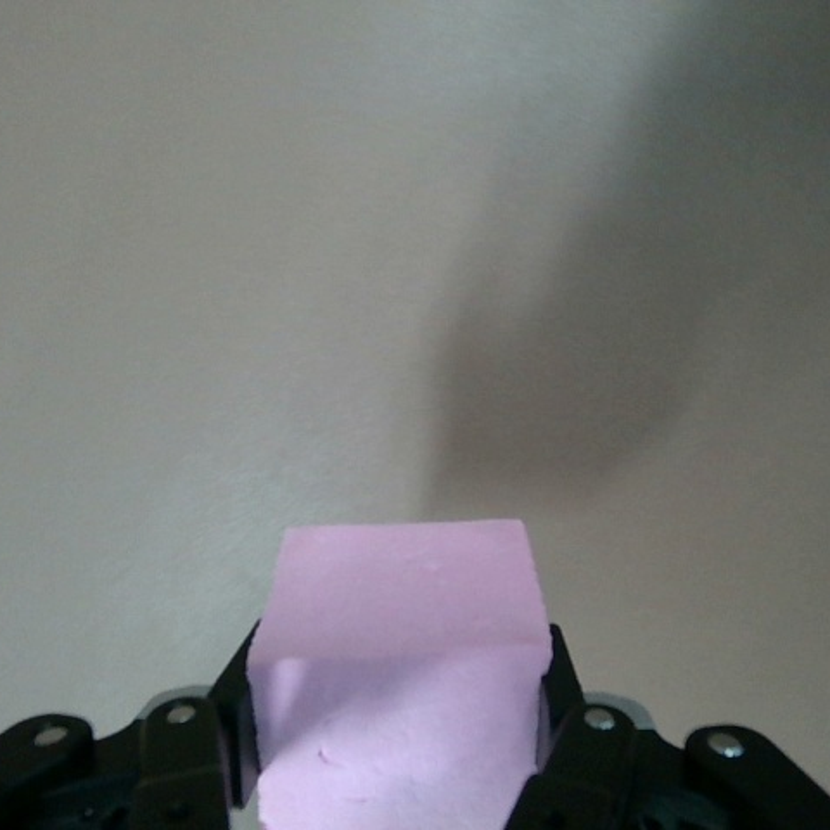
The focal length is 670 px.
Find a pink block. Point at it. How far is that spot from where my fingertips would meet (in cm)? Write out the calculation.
Where the fingertips would meet: at (407, 675), depth ≈ 16.4 cm
Pink block: at (400, 656), depth ≈ 12.8 cm
Ahead = object depth − fingertip depth = 12.8 − 16.4 = -3.6 cm
Right of the fingertips ≈ 0.1 cm
Down from the fingertips ≈ -1.8 cm
Distance = √(ahead² + right² + down²) = √((-3.6)² + 0.1² + (-1.8)²) = 4.0 cm
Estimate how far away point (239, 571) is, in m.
0.288
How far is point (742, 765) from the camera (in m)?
0.100
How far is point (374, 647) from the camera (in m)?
0.130
